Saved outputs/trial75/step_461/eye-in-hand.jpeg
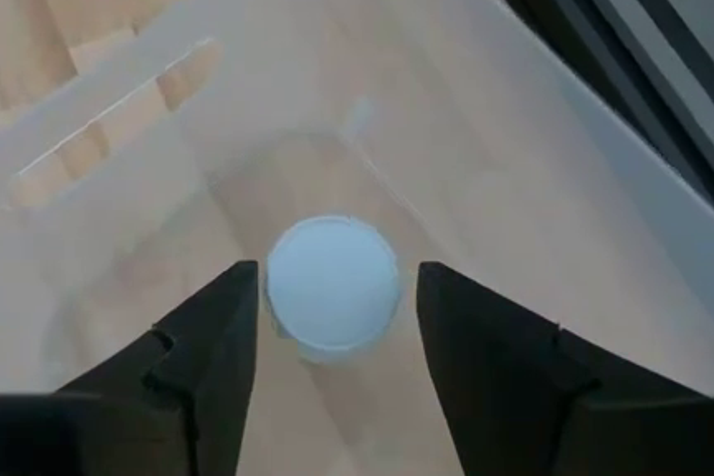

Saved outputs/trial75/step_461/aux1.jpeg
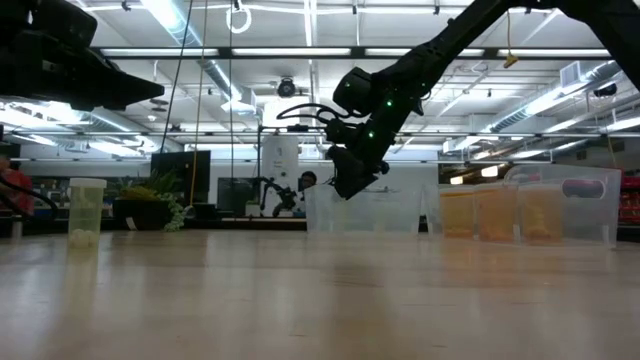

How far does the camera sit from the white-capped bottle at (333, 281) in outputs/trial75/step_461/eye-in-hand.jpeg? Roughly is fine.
4 inches

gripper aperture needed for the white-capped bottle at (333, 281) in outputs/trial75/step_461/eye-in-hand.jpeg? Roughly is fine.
1 inch

